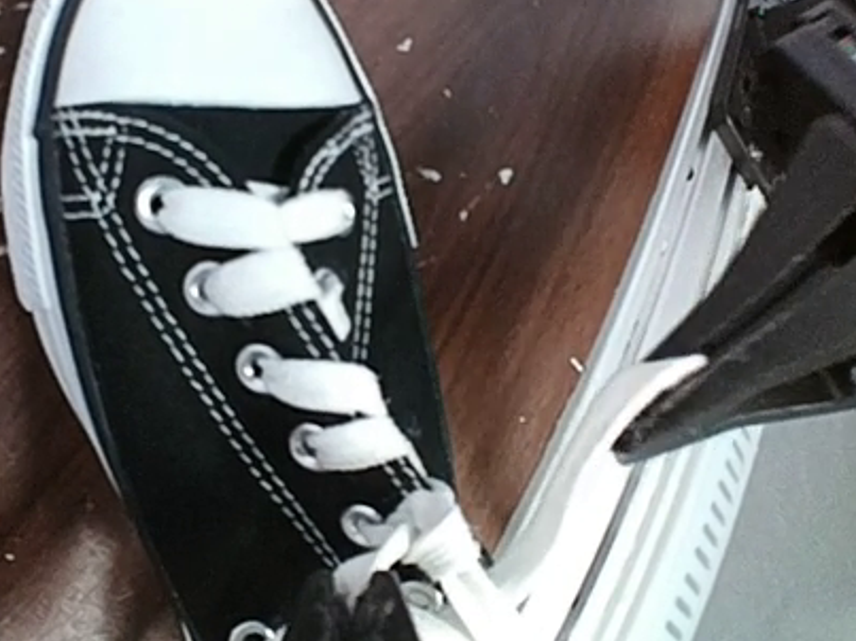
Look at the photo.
1. Lateral offset direction of the sneaker seen at (209, 223) relative to the TCP: left or right?
1. left
2. right
1.
2. how far ahead along the gripper direction is the sneaker seen at (209, 223)
1. 0.05 m
2. 0.10 m
3. 0.07 m
1.
3. which way in the cam pic up or down so the jaws face the sneaker seen at (209, 223)
1. down
2. up
2.
